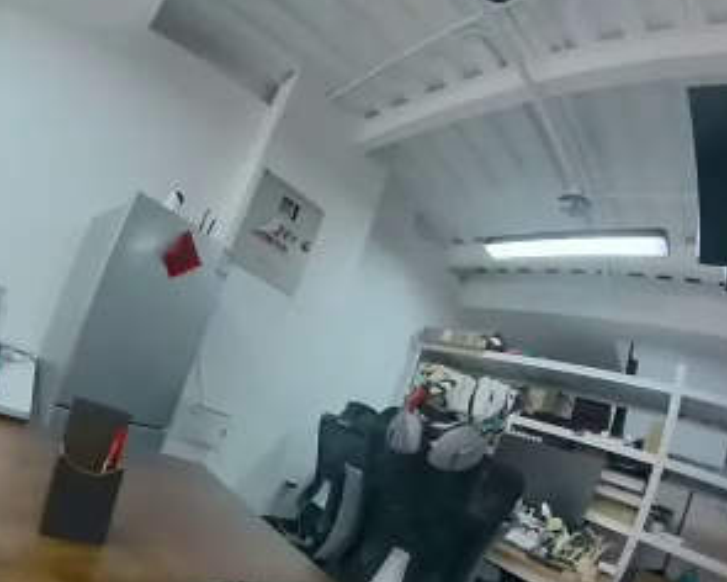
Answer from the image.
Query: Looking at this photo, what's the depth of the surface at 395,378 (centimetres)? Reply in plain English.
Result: Roughly 329cm from the viewpoint.
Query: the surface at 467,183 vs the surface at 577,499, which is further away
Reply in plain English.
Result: The farther one is the surface at 467,183.
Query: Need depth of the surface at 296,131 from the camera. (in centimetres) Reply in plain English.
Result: Approximately 234cm.
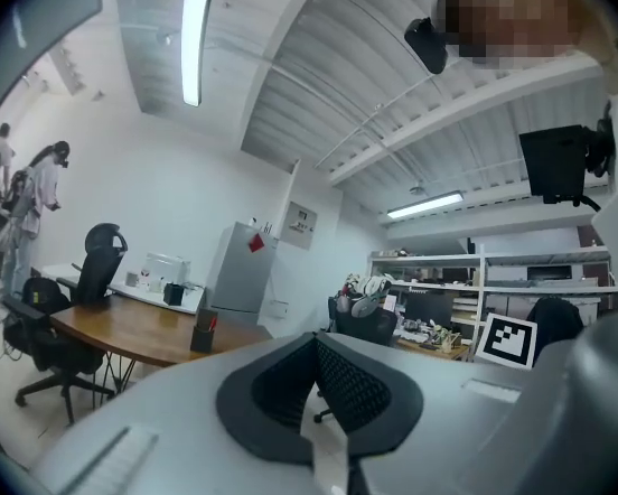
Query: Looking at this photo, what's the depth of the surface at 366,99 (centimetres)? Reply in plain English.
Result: Roughly 137cm from the viewpoint.
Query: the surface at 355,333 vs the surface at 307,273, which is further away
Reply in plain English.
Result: The farther one is the surface at 307,273.
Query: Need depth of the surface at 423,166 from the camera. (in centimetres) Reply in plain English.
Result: Approximately 199cm.
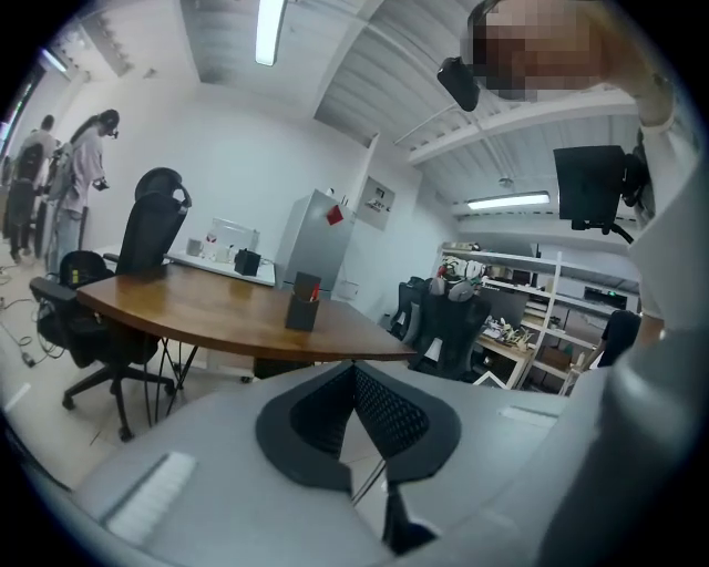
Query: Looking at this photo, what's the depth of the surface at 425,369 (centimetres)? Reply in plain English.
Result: Roughly 112cm from the viewpoint.
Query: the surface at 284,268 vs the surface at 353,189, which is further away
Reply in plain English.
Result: The farther one is the surface at 353,189.
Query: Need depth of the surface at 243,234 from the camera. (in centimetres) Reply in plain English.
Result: Approximately 96cm.
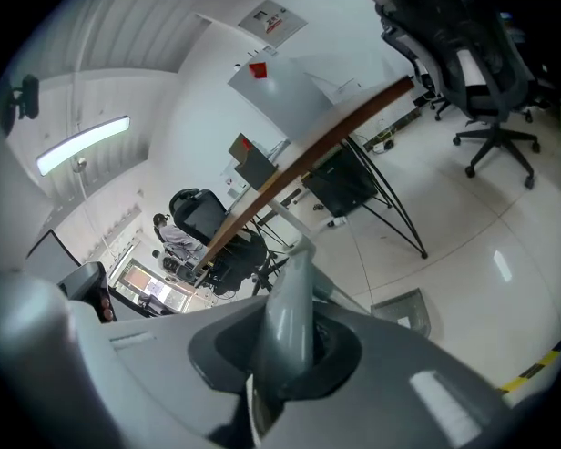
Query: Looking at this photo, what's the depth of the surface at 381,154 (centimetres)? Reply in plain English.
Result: Roughly 123cm from the viewpoint.
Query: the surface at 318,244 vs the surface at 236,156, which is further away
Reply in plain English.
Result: The farther one is the surface at 318,244.
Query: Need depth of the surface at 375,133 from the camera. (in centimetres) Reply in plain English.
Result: Approximately 131cm.
